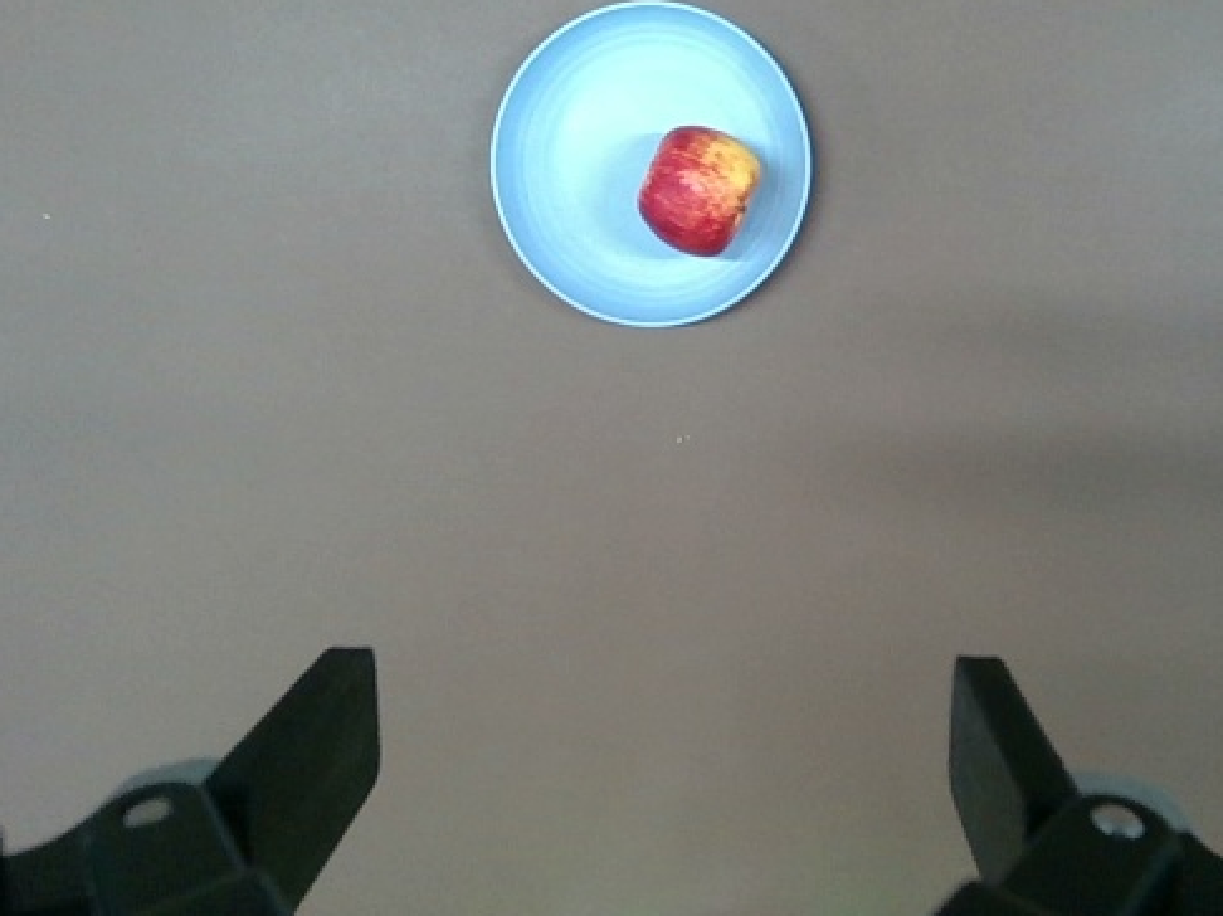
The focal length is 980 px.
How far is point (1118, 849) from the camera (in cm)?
10.0
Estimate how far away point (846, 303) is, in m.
0.634
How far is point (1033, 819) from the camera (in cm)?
11.4
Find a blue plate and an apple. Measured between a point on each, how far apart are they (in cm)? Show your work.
Blue plate: at (632, 69), depth ~ 61.4 cm
Apple: at (700, 182), depth ~ 55.4 cm
Offset across the image ~ 9.3 cm
Depth offset = 61.4 - 55.4 = 6.0 cm
Straight-line distance = sqrt(offset across the image**2 + depth offset**2) = sqrt(9.3**2 + 6.0**2) = 11.1 cm
